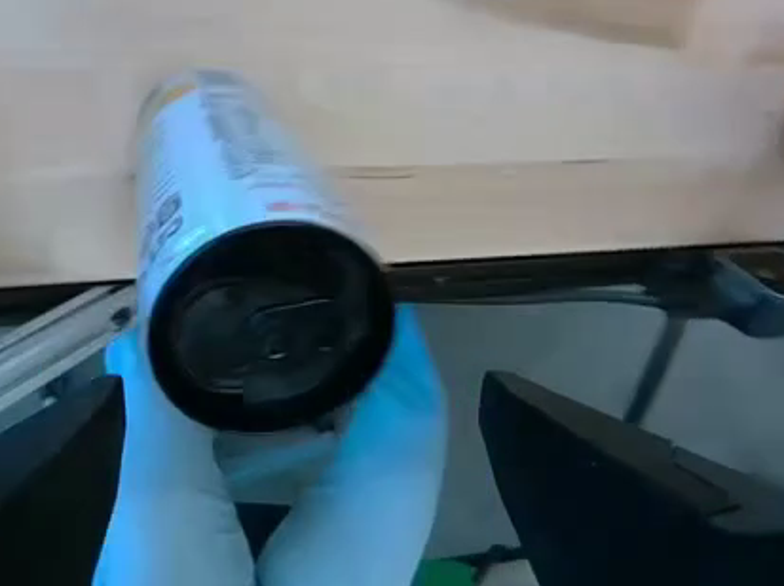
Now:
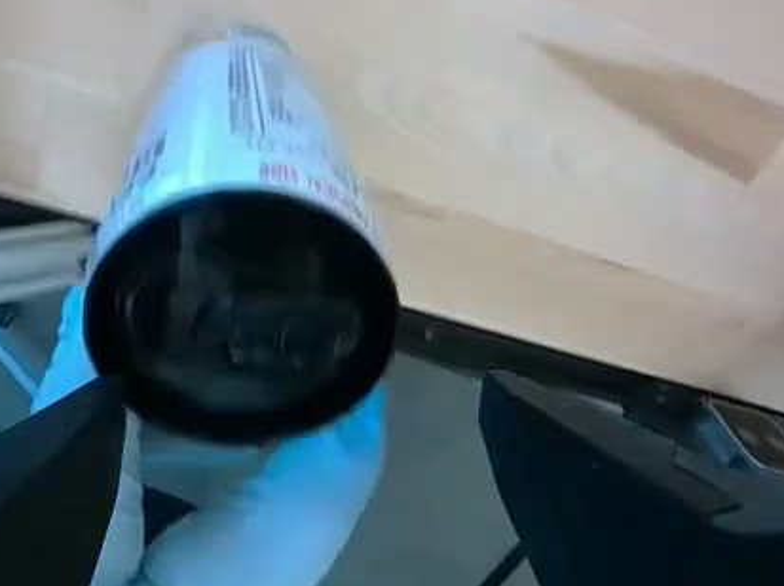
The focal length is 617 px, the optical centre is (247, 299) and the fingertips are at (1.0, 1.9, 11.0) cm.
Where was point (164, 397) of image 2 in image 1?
[226, 407]
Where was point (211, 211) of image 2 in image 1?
[231, 249]
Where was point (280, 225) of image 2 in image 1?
[286, 245]
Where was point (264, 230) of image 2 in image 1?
[275, 252]
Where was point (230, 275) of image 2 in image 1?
[256, 296]
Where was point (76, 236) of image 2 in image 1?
[101, 299]
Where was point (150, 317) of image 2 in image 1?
[200, 346]
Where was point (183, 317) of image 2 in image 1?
[225, 339]
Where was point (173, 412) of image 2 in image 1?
[237, 419]
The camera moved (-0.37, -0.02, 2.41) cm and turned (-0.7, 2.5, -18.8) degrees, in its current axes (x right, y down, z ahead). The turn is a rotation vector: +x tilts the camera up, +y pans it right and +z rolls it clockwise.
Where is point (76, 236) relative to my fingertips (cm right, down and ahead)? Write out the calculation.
Match in image 1: (101, 299)
Lens distortion: small
Without the rotation = (101, 299) rotated by (0.7, -2.5, 18.8) degrees = (82, 240)
Shift in x = 82 - 76 = 6 px, too small to triangulate
Depth: about 25.9 cm
Right of the camera = (x - centre x) * depth / focal length = (76 - 247) * 25.9 / 617 = -7.2 cm
Down from the camera = (y - centre y) * depth / focal length = (236 - 299) * 25.9 / 617 = -2.6 cm
Offset = (right, down, depth) - fingertips = (-7.2, -2.6, 25.9) - (1.0, 1.9, 11.0) = (-8.2, -4.5, 14.9) cm
Is that point where the fingertips would close? no
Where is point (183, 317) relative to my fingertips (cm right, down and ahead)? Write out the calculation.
Match in image 1: (225, 339)
Lens distortion: small
Without the rotation = (225, 339) rotated by (0.7, -2.5, 18.8) degrees = (188, 318)
Shift in x = 188 - 183 = 5 px, too small to triangulate
Depth: about 11.3 cm
Right of the camera = (x - centre x) * depth / focal length = (183 - 247) * 11.3 / 617 = -1.2 cm
Down from the camera = (y - centre y) * depth / focal length = (317 - 299) * 11.3 / 617 = 0.3 cm
Offset = (right, down, depth) - fingertips = (-1.2, 0.3, 11.3) - (1.0, 1.9, 11.0) = (-2.2, -1.6, 0.3) cm
Is that point where the fingertips would close? maybe
